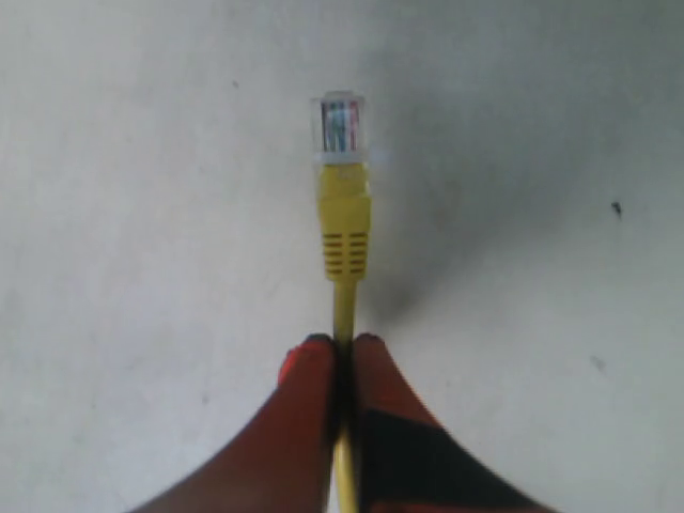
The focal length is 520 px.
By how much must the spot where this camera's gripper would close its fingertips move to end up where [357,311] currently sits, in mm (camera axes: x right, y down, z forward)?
(3, -11, 22)

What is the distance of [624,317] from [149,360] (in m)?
0.128

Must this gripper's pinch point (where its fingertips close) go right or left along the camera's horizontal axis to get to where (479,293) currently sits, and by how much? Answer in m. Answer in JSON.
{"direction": "right", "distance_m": 0.035}

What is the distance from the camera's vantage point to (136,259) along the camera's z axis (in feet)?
0.480

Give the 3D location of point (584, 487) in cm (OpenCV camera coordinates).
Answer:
(6.4, 6.7, 14.0)

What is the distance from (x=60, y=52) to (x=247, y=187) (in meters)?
0.062

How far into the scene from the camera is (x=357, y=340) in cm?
11.2

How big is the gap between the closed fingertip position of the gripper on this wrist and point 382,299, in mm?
27

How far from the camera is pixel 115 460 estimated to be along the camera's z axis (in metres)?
0.152

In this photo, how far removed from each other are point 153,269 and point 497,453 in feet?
0.346

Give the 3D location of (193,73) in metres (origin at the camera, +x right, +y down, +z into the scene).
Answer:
(-0.039, -0.042, 0.140)

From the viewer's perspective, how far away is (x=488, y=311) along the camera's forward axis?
139mm

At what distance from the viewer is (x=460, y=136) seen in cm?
13.5

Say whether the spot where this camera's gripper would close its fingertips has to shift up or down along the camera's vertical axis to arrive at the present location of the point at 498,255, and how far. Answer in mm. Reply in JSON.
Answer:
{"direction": "up", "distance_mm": 26}

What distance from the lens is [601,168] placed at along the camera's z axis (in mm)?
133

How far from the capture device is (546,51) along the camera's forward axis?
5.20 inches

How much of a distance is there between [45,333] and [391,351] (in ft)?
0.321

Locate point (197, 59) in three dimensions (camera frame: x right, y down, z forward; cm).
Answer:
(-3.8, -4.6, 14.0)

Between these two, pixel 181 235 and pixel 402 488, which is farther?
pixel 181 235

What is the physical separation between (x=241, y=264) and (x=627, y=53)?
0.112 meters

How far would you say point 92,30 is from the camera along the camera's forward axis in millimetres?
142

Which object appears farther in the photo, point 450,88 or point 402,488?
point 450,88

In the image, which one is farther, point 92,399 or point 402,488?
point 92,399

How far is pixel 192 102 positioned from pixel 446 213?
0.073 metres

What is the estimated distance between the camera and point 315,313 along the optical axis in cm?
14.3
